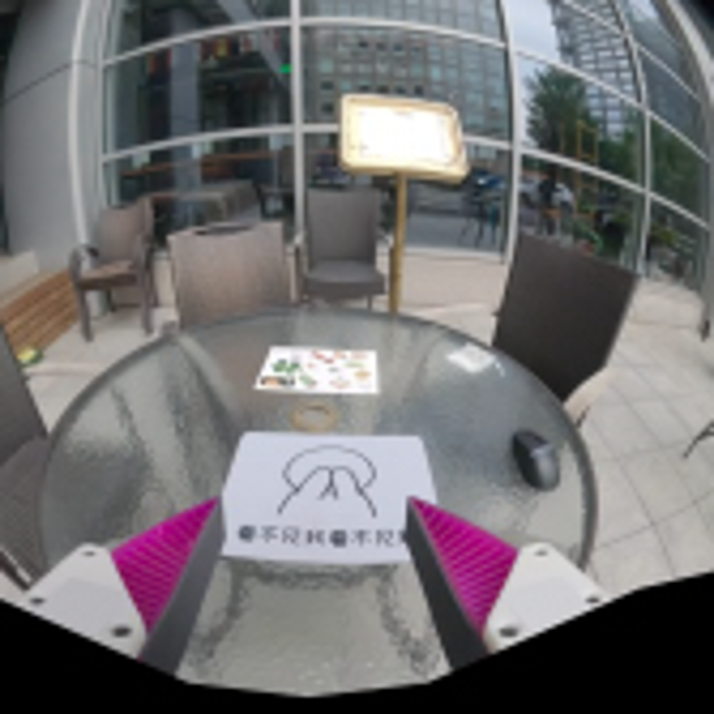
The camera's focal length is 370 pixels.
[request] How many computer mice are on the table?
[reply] Just one
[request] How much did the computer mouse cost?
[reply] Can't tell from the photo
[request] How far from the camera would you say the small dark mouse at [536, 455] is in m? Number only.
[reply] 0.47
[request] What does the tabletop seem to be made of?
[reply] Textured glass
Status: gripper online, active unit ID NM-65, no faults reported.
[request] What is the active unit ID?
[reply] The active unit ID is NM-65.
[request] Distance, the white mat at [314, 485] to the sign at [399, 138] in m? Number only.
[reply] 1.14
